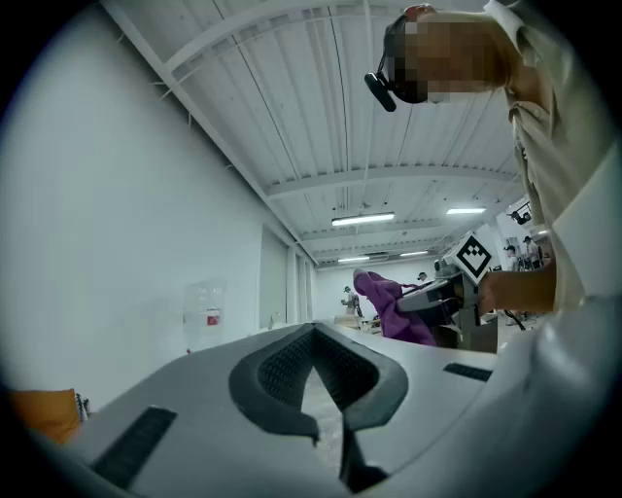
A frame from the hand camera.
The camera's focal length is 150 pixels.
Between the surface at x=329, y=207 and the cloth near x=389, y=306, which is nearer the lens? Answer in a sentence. Comparing the cloth near x=389, y=306 with the surface at x=329, y=207, the nearer to the camera is the cloth near x=389, y=306.
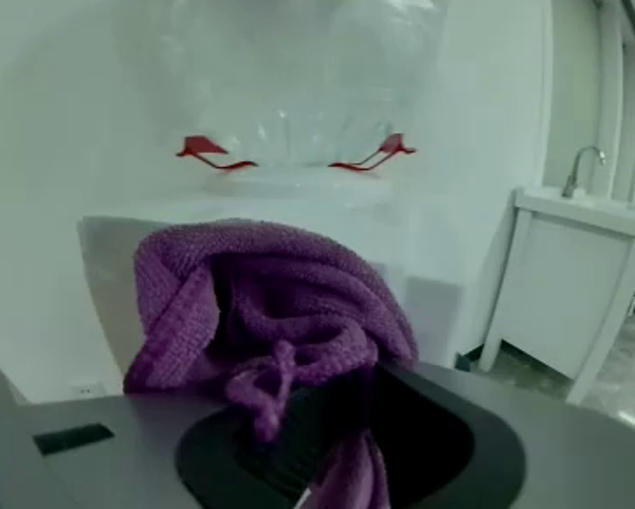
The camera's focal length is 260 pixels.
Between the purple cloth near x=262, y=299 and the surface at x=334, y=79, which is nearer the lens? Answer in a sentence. Comparing the surface at x=334, y=79 with the purple cloth near x=262, y=299, the nearer to the camera is the purple cloth near x=262, y=299.
